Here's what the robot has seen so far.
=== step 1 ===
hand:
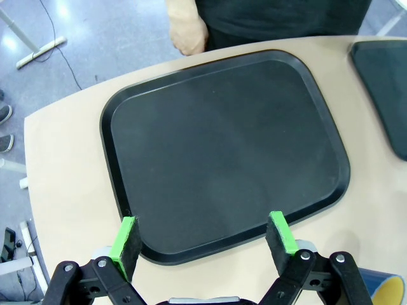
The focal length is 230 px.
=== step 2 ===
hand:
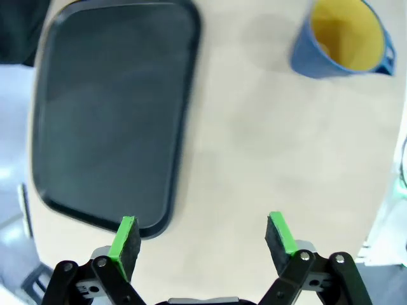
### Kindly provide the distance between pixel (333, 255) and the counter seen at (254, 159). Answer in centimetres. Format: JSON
{"answer_cm": 19.7}

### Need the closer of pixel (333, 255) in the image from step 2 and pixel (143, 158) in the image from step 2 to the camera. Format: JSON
{"answer": "pixel (333, 255) in the image from step 2"}

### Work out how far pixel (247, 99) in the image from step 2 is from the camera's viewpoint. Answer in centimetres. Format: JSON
{"answer_cm": 27.0}

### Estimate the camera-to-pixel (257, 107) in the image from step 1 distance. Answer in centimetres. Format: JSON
{"answer_cm": 33.3}

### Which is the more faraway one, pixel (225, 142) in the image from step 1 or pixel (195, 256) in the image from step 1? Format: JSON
{"answer": "pixel (225, 142) in the image from step 1"}

